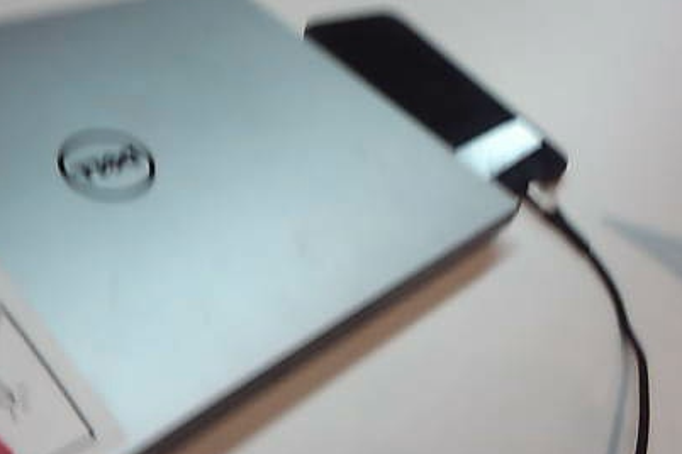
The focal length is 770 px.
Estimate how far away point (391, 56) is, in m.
0.466
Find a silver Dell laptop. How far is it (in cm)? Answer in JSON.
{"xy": [11, 246], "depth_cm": 28.0}
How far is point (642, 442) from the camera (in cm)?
30.2
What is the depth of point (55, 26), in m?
0.391
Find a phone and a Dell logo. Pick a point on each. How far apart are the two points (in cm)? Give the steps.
Phone: at (501, 144), depth ≈ 42.4 cm
Dell logo: at (106, 165), depth ≈ 32.3 cm
Difference across the image ≈ 19.7 cm
Depth difference = 42.4 − 32.3 = 10.1 cm
Total distance = √(difference across the image² + depth difference²) = √(19.7² + 10.1²) = 22.1 cm
